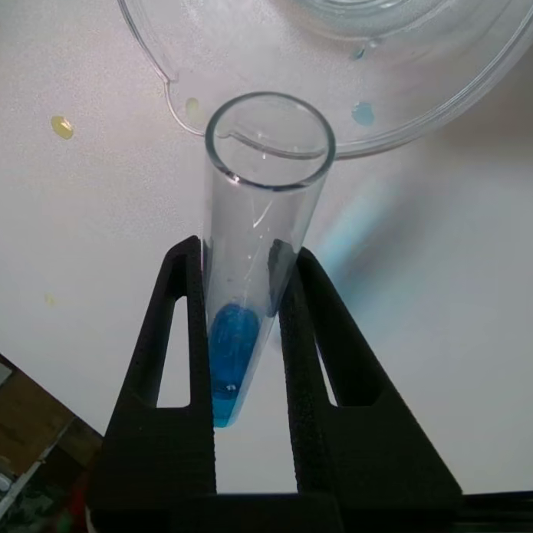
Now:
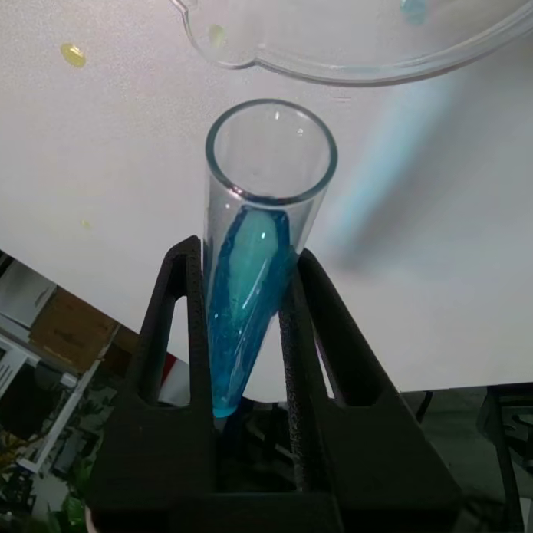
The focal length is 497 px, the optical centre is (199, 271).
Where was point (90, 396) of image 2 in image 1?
[23, 503]
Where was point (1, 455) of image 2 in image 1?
out of view
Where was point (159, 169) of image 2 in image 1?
[128, 244]
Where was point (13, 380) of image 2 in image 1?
out of view
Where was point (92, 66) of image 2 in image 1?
[78, 139]
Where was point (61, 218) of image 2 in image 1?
[25, 288]
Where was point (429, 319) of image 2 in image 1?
hidden
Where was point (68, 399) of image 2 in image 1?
out of view
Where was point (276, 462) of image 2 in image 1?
out of view
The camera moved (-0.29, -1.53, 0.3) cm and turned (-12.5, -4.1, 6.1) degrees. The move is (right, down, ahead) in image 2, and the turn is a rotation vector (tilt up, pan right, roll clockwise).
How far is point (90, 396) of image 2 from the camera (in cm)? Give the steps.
In image 1: (23, 503)
Lens distortion: small
Corrected for the turn = (23, 503) rotated by (12.5, 4.1, -6.1) degrees = (91, 392)
Parallax in y = 392 - 396 = -4 px, too small to triangulate
Depth ≈ 320.8 cm
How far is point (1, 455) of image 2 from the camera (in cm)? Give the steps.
In image 1: out of view, so can't triangulate
Depth ≈ 256.6 cm
